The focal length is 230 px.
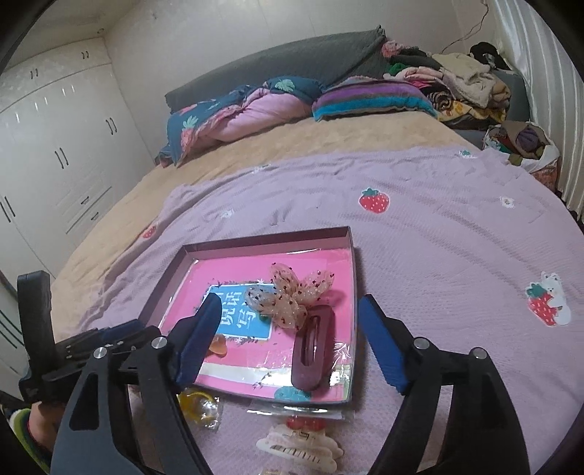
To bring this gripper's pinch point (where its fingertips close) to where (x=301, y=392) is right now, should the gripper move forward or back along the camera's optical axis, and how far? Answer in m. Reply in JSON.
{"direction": "forward", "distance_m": 0.058}

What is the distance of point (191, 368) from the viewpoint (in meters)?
0.07

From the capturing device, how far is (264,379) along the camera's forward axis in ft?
0.68

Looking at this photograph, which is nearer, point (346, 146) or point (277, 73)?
point (346, 146)

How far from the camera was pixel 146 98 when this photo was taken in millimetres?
1836

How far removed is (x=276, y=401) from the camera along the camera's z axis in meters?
0.15

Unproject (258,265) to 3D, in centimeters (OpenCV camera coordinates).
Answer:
(-4.9, 3.9, 34.7)

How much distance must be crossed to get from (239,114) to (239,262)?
1.08 metres

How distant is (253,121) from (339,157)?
0.77 meters

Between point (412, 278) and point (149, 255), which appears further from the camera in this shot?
point (149, 255)

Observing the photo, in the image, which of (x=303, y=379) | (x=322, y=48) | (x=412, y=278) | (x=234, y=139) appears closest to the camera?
(x=303, y=379)

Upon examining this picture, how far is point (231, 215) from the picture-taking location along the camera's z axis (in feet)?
1.60

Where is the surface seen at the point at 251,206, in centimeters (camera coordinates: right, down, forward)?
(-8.4, -7.4, 48.5)

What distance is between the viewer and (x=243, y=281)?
32.7 cm

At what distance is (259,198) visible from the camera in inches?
19.85

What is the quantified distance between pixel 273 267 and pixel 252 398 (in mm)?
189

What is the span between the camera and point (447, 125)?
1033 mm

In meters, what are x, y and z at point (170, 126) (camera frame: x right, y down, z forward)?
(-0.768, -0.733, 1.158)

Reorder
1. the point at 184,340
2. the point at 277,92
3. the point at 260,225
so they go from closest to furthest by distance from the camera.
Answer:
the point at 184,340
the point at 260,225
the point at 277,92

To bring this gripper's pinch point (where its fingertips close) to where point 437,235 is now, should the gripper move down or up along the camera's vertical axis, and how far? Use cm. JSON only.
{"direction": "up", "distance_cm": 4.3}

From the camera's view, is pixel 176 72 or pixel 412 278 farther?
pixel 176 72

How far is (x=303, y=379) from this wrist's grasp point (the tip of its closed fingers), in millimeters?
105

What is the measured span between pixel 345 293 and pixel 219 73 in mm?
2196

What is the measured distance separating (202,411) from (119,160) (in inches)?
109.08

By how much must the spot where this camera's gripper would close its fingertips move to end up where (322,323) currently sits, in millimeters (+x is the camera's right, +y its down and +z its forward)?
(32, 50, 92)

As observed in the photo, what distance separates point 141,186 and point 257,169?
1.09m

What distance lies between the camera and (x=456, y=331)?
6.94 inches
